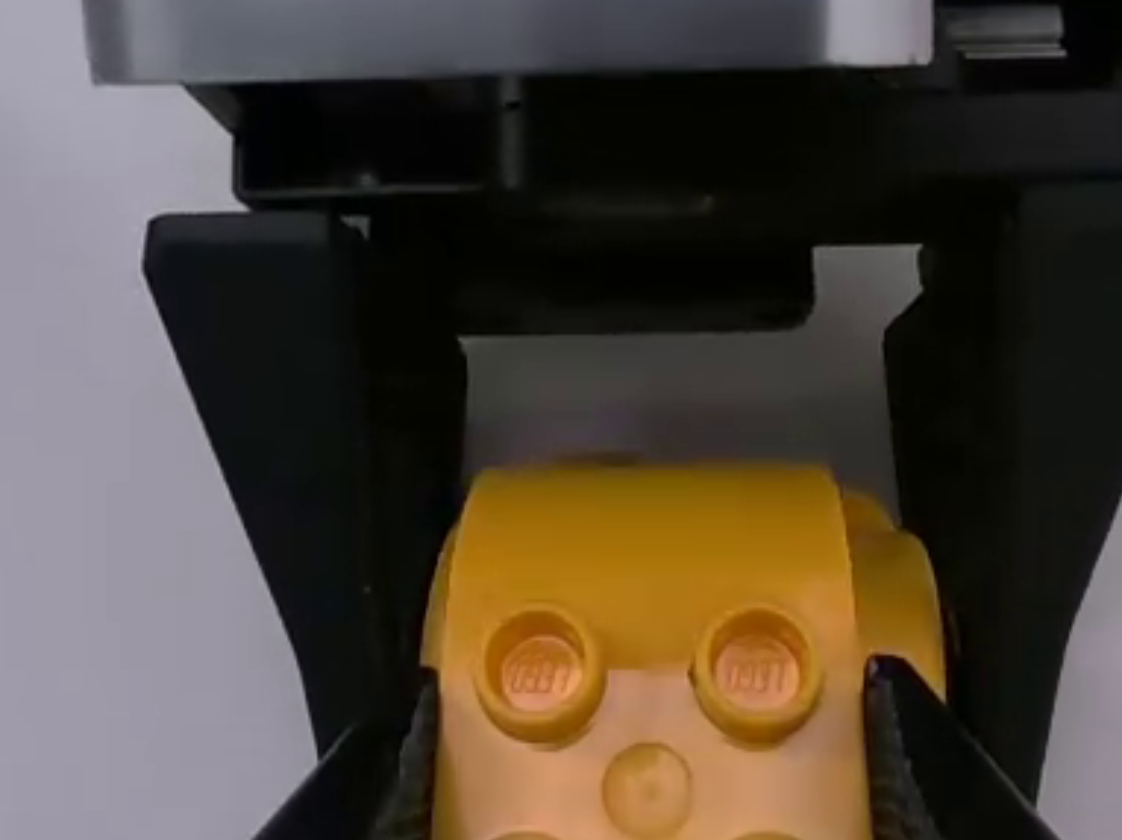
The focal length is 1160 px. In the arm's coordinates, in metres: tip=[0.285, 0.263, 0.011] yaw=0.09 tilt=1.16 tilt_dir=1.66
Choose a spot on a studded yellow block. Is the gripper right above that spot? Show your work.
Studded yellow block: pixel (650, 638)
Going straight down, the gripper lands at: (658, 729)
Offset right in the image ≈ -0.001 m
Offset up in the image ≈ 0.005 m
Image right, in the arm's axes = (cos(yaw), sin(yaw)) = (cos(0.09), sin(0.09)) = (0.996, 0.090)
Image up, in the arm's axes = (-sin(yaw), cos(yaw)) = (-0.090, 0.996)
Move = offset right · image right + offset up · image up = -0.001 · (0.996, 0.090) + 0.005 · (-0.090, 0.996) = (-0.001, 0.005) m
Goal = tip + move = (0.285, 0.263) + (-0.001, 0.005) = (0.284, 0.268) m
Length of the move = √((-0.001)² + 0.005²) = 0.005 m
Lined up (within 0.02 m)? 0.005 < 0.02, so yes
